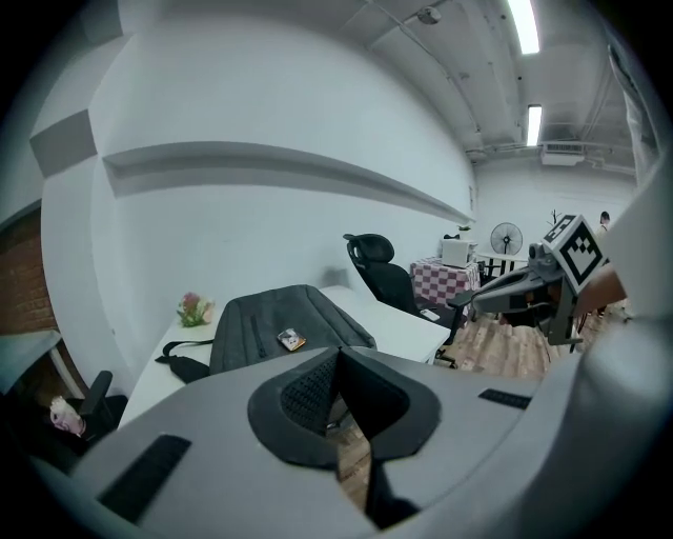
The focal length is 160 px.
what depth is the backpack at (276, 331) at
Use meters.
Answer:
0.37m
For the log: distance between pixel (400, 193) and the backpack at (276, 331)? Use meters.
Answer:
1.60m
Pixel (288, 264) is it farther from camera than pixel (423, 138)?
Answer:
no
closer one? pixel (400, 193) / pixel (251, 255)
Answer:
pixel (251, 255)
